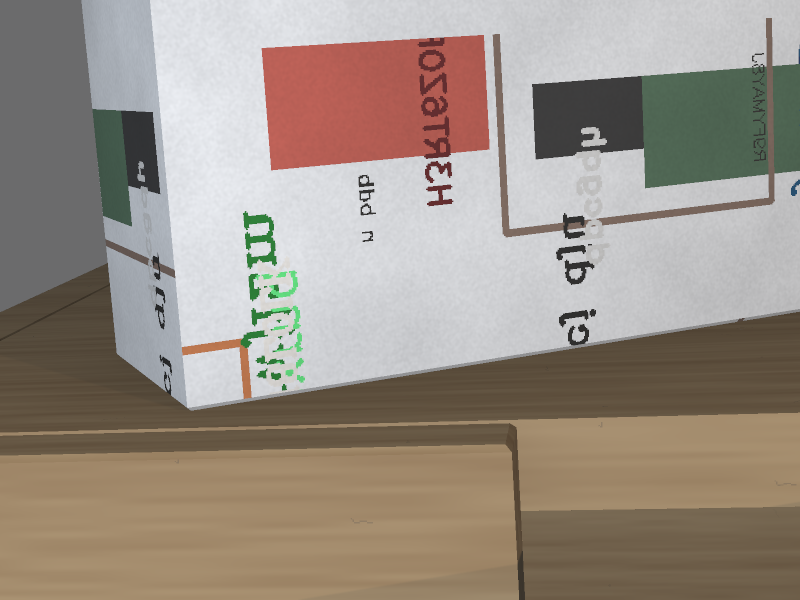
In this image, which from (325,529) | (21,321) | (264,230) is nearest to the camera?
(325,529)

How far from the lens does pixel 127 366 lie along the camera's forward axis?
28.5 cm

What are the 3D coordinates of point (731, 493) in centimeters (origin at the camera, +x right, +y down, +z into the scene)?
(5.3, 3.1, 22.3)

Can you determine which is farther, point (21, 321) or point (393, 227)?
point (21, 321)

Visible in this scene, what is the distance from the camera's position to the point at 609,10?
267 mm

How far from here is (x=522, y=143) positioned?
0.864 feet

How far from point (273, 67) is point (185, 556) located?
0.278 feet

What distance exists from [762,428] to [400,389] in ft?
0.214

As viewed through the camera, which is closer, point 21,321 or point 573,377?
point 573,377

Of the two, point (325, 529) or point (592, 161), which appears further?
point (592, 161)

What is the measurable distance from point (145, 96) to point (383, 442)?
0.249 ft

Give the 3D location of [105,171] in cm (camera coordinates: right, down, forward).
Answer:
(-6.0, -2.6, 28.1)

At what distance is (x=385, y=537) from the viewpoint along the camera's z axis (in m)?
0.216

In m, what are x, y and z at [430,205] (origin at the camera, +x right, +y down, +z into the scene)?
(0.006, -0.018, 0.257)

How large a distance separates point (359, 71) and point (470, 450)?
75 mm

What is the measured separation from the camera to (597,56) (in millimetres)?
267

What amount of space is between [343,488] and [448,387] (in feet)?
0.134

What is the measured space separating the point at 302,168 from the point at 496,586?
8.1 cm

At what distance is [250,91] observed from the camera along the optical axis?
24.0 cm

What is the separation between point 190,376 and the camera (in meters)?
0.243

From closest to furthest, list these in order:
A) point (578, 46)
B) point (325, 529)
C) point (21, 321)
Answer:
point (325, 529)
point (578, 46)
point (21, 321)

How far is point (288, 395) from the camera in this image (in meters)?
0.252

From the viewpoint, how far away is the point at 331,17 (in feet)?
0.803
